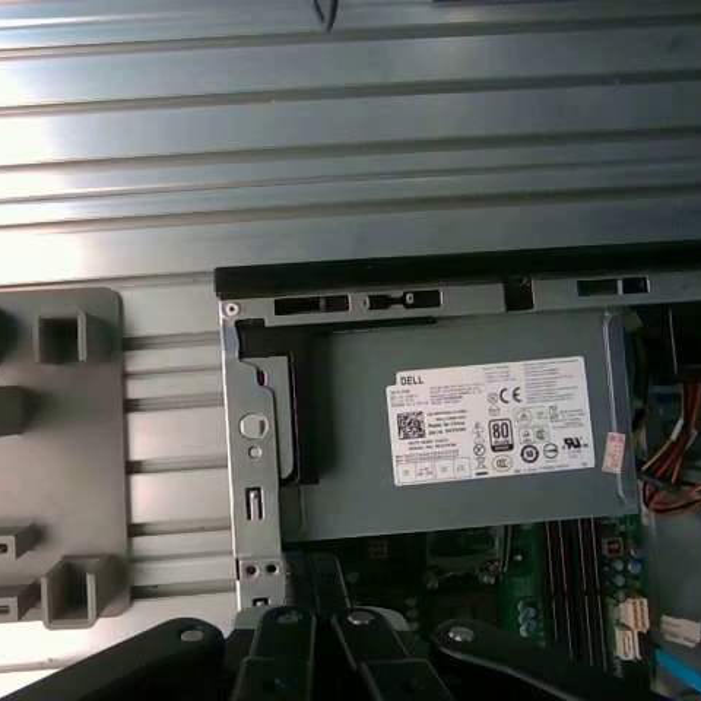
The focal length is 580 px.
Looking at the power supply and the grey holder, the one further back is the grey holder.
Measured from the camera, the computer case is 0.202 metres away.
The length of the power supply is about 0.121 metres.
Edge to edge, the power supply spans 0.079 metres.
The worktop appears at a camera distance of 0.380 metres.
